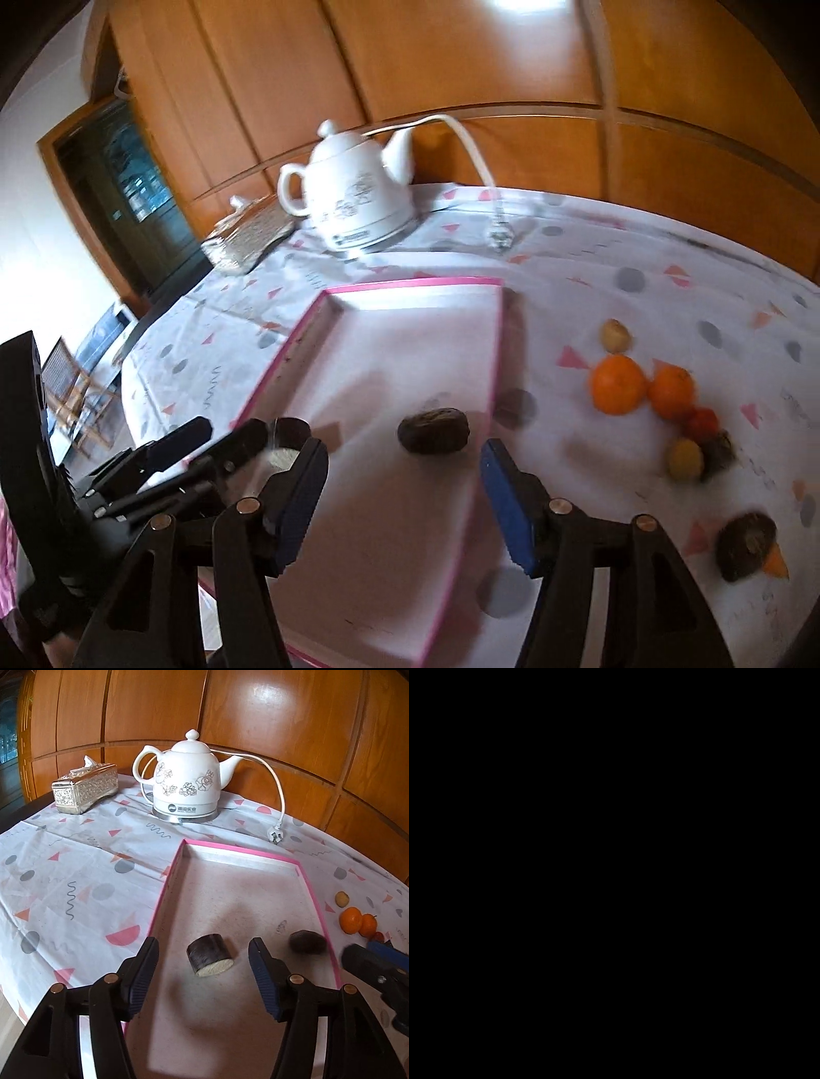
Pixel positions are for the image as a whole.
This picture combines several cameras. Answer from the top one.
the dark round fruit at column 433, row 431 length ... 4.4 cm.
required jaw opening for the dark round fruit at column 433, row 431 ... 2.8 cm.
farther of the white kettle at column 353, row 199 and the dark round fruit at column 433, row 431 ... The white kettle.
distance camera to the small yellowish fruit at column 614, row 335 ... 20.2 cm.
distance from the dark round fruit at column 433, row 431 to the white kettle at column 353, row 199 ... 31.5 cm.
